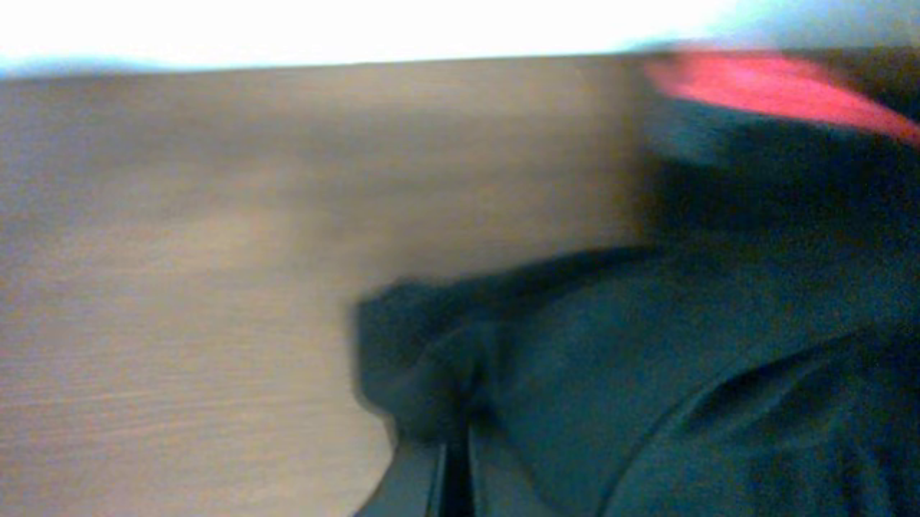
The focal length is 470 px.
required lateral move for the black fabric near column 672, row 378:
Right.
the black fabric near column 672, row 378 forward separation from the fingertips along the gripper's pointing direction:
0.140 meters.
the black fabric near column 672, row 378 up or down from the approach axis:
Down.
